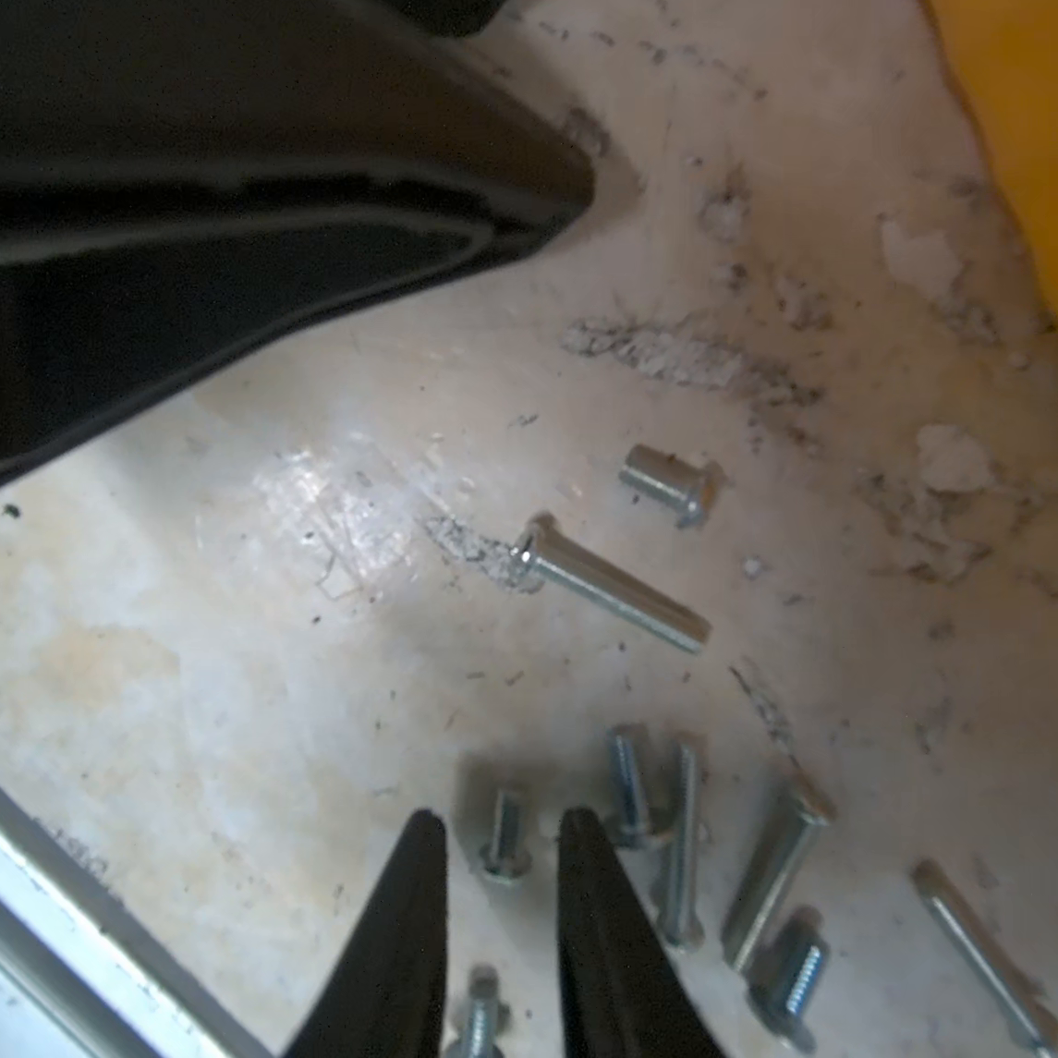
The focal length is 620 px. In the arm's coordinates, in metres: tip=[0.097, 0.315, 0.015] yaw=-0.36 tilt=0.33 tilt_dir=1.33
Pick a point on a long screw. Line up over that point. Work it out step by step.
Long screw: at (682, 932)
Where the gripper would land: (472, 808)
Gap right in the image ≈ 0.036 m
Gap up in the image ≈ -0.019 m
Image right, in the arm's axes = (cos(yaw), sin(yaw)) = (cos(-0.36), sin(-0.36)) = (0.936, -0.352)
Image up, in the arm's axes = (-sin(yaw), cos(yaw)) = (0.352, 0.936)
Move = gap right · image right + gap up · image up = 0.036 · (0.936, -0.352) + (-0.019) · (0.352, 0.936) = (0.027, -0.030) m
New position = tip + move = (0.097, 0.315) + (0.027, -0.030) = (0.124, 0.285) m
Distance to move = √(0.027² + (-0.030)²) = 0.040 m
Lined up before the move (within 0.02 m)? 0.040 ≥ 0.02, so no
